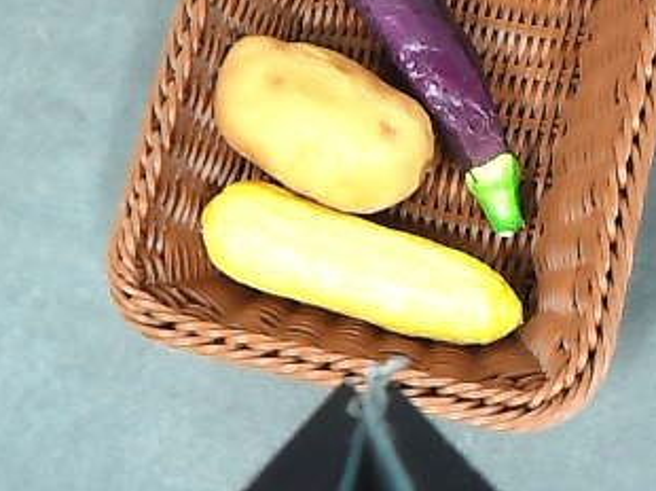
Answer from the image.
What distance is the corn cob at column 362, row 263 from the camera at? 36.5 cm.
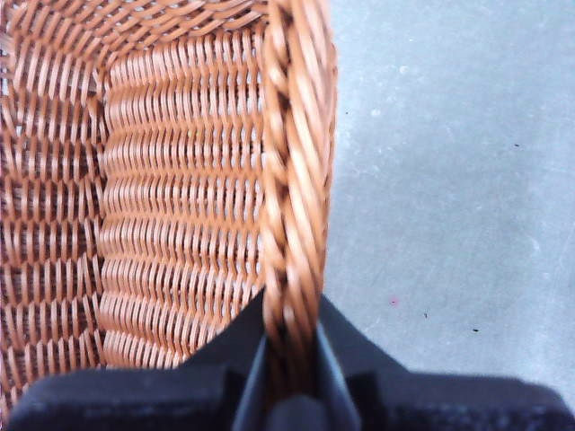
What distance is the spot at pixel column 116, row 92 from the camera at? 21.0 cm.
